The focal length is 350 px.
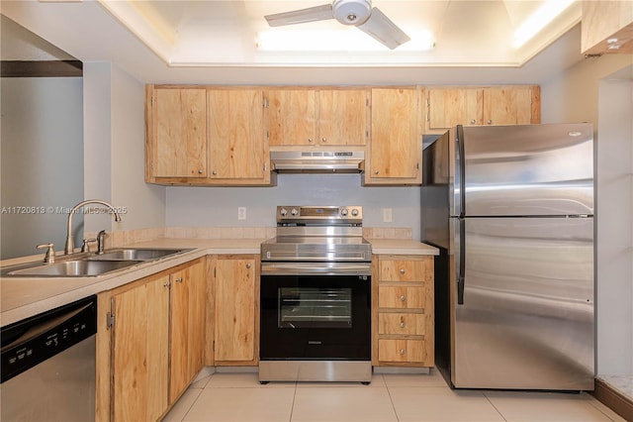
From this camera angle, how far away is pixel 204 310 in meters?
2.41

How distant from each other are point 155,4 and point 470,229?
2.36 meters

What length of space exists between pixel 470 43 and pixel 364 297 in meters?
1.92

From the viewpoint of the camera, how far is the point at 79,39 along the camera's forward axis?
2.01m

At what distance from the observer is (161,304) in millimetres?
1783

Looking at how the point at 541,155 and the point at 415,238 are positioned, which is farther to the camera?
the point at 415,238

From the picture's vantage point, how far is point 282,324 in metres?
2.39

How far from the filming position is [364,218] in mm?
3066

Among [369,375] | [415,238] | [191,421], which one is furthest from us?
[415,238]

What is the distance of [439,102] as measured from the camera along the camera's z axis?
2719 mm

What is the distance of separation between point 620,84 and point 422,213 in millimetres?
1507

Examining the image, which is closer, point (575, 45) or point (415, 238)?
point (575, 45)

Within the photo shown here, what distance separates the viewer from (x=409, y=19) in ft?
7.58

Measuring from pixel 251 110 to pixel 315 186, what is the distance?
0.84 m

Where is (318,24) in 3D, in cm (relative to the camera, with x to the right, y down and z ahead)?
(2, -127, 235)

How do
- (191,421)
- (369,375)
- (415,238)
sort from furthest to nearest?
1. (415,238)
2. (369,375)
3. (191,421)

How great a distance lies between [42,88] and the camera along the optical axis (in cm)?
230

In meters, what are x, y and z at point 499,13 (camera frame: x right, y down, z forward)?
(1.21, -1.30, 2.28)

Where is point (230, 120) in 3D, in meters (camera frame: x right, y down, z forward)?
(-0.68, -0.72, 2.74)

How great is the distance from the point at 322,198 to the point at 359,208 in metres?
0.34

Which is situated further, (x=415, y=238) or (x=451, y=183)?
(x=415, y=238)

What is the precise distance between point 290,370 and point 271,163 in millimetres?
1527

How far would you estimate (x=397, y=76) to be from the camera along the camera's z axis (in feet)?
8.58
